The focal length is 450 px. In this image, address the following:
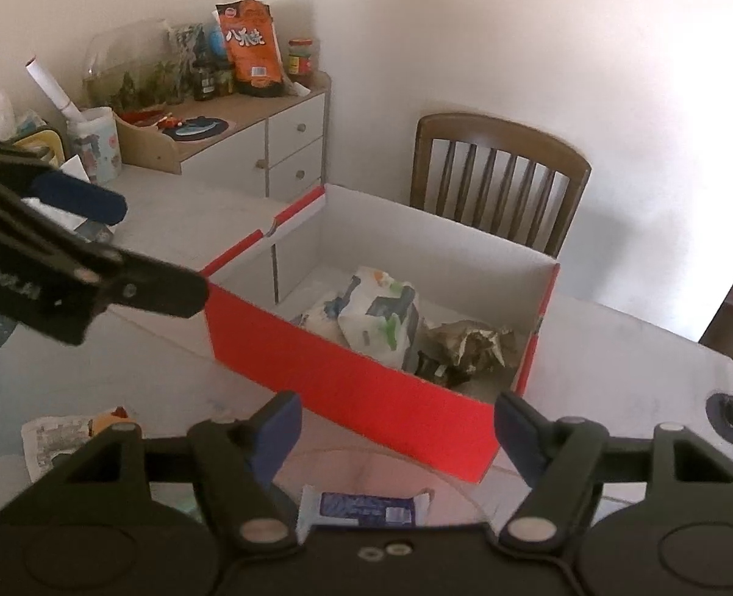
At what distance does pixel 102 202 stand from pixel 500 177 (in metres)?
1.089

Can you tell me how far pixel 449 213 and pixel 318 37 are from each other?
62.3cm

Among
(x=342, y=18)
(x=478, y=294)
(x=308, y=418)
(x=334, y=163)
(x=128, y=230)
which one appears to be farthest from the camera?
(x=334, y=163)

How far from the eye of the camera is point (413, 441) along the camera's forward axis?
0.350 m

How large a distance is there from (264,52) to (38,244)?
105.7 centimetres

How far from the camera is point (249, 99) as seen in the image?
1034 millimetres

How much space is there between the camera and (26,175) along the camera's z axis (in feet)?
0.547

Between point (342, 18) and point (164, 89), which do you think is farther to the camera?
point (342, 18)

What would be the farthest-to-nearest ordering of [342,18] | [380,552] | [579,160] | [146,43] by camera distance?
[342,18]
[579,160]
[146,43]
[380,552]

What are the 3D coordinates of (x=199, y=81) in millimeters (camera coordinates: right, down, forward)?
(-429, -539, 995)

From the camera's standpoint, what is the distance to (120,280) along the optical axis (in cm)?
13.1

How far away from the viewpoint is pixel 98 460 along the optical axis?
0.073 m

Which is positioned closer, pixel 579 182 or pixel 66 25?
pixel 66 25

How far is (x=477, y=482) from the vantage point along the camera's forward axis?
0.348 m

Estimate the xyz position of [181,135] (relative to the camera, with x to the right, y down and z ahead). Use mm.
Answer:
(-375, -322, 816)

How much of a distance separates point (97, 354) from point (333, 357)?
283 millimetres

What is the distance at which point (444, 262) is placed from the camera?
48.7 cm

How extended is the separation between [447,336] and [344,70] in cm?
97.8

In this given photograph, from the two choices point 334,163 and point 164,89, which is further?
point 334,163

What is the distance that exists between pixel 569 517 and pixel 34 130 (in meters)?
0.815

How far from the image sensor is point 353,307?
1.405 feet

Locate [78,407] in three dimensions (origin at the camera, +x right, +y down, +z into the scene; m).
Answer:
(-0.284, 0.106, 0.372)

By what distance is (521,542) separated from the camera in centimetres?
5.3
